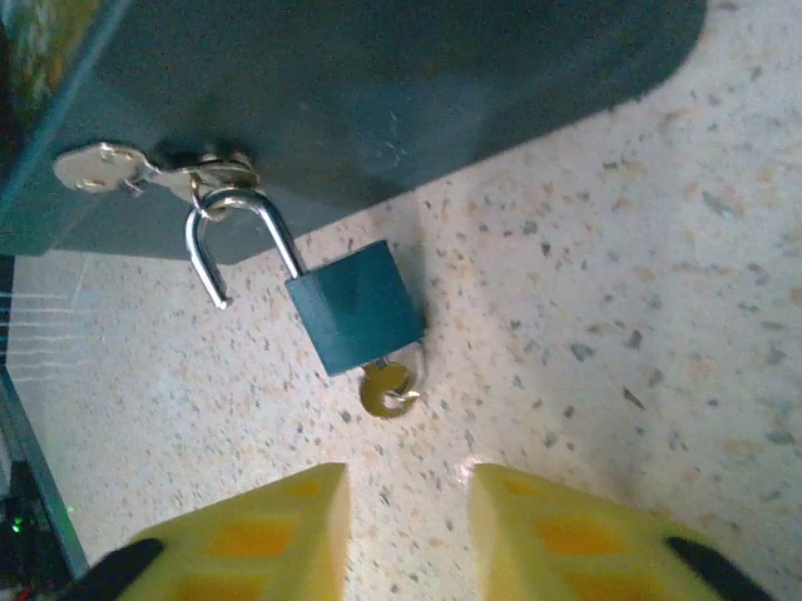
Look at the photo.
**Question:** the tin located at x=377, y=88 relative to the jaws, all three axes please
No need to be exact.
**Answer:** left by 5 mm / up by 69 mm / forward by 16 mm

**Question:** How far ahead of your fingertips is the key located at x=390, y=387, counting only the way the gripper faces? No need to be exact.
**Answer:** 31 mm

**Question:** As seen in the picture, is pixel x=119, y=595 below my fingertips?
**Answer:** yes

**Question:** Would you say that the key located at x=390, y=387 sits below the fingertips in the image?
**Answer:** no

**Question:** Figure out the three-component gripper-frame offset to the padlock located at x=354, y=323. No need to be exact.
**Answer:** left by 12 mm / up by 20 mm / forward by 29 mm

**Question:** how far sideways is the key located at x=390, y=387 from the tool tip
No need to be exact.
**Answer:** left by 5 mm

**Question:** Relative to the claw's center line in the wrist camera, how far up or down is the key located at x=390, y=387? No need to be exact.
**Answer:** up by 1 mm

